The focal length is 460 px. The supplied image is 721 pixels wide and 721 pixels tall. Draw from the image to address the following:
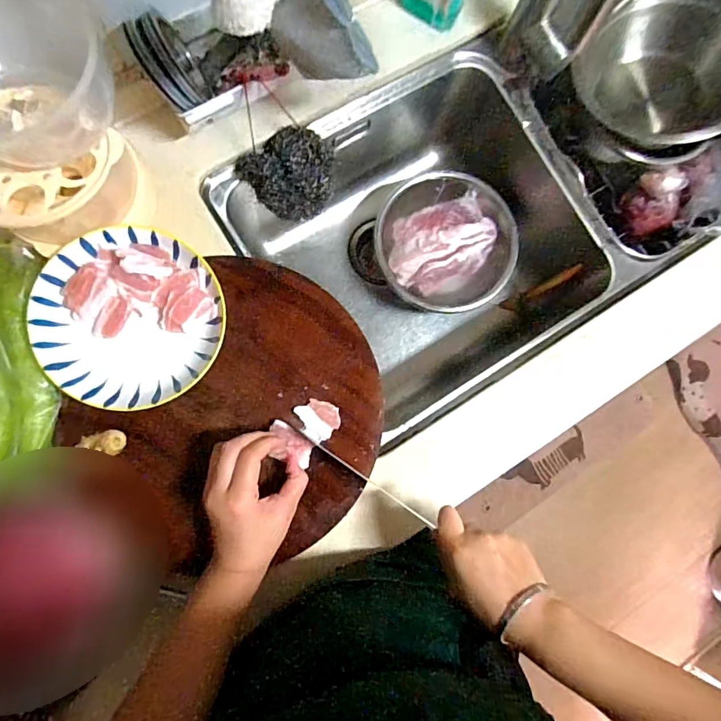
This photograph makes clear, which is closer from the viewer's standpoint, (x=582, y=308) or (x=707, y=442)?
(x=582, y=308)

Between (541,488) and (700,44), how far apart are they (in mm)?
1062

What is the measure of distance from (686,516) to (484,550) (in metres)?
1.275

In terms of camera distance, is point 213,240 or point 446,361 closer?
point 213,240

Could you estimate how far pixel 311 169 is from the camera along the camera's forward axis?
54.9 centimetres

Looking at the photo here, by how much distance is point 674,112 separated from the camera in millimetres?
642

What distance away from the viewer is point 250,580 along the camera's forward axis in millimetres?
415

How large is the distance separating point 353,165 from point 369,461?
0.483m

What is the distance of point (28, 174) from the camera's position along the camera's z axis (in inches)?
15.67

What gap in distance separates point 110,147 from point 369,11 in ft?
1.239

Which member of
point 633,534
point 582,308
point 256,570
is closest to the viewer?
point 256,570

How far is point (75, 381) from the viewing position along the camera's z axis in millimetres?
441

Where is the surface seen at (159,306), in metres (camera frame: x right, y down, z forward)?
(-0.198, -0.053, 0.460)

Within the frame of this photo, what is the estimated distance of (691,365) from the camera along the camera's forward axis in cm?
137.4

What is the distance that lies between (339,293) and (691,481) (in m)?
1.257

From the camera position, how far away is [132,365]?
0.465 metres

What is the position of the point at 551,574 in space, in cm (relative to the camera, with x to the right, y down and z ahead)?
(58.5, 65.8, 138.9)

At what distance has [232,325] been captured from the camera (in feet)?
1.557

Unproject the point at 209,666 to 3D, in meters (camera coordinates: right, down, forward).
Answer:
(-0.141, 0.286, 0.426)

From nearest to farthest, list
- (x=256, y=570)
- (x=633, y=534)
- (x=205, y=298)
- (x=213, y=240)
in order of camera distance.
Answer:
(x=256, y=570) < (x=205, y=298) < (x=213, y=240) < (x=633, y=534)

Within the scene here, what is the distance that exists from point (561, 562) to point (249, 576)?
4.140ft

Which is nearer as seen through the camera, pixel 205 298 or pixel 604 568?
pixel 205 298

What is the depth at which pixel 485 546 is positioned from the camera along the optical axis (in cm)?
40.4
